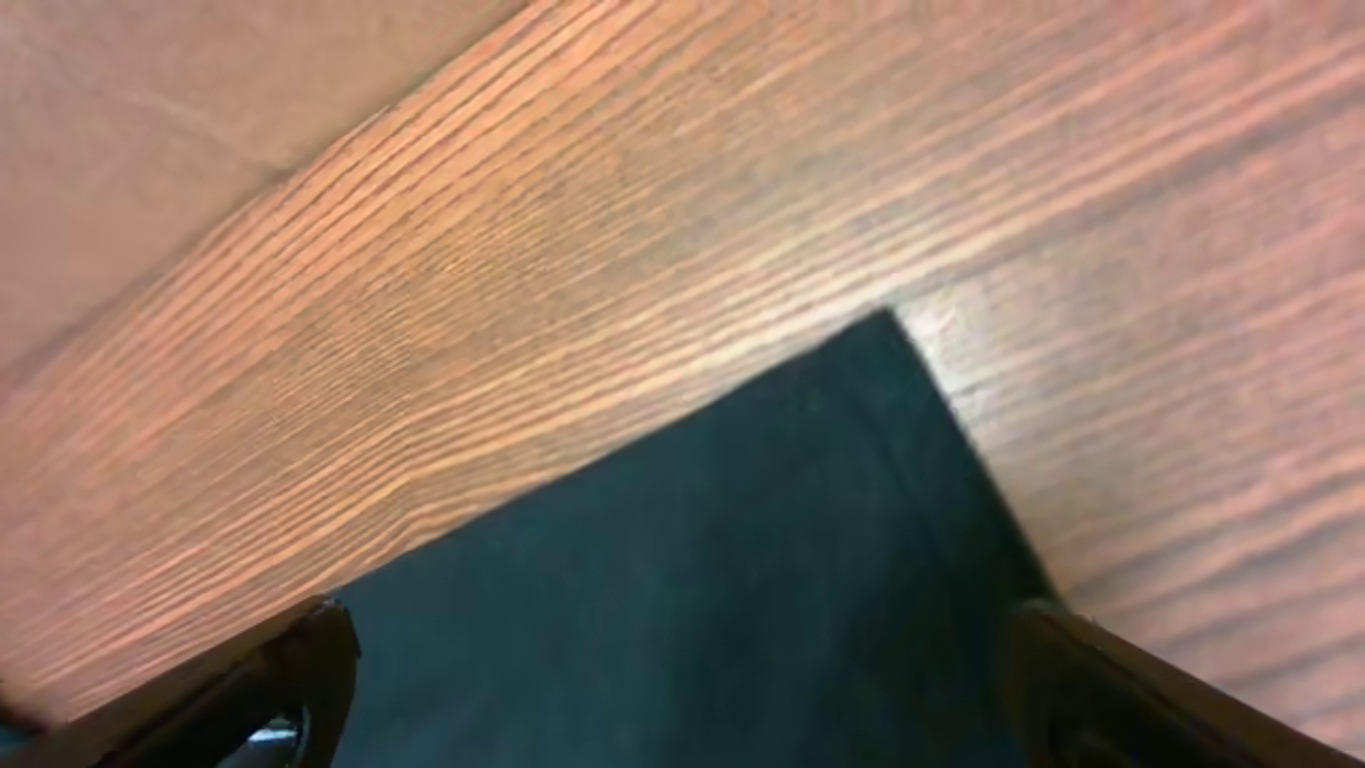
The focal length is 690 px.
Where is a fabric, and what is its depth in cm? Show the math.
Location: (721, 606)
Edge pixels: (438, 540), (1022, 540)
Size in pixels = 1022 − 438 = 584 px
Actual size ≈ 18.9 cm
Depth = focal length × actual size / size in pixels = 690 × 18.9 / 584 = 22.3 cm
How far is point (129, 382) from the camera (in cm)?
32.3
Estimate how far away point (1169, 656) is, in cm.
16.7
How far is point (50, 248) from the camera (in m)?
0.287
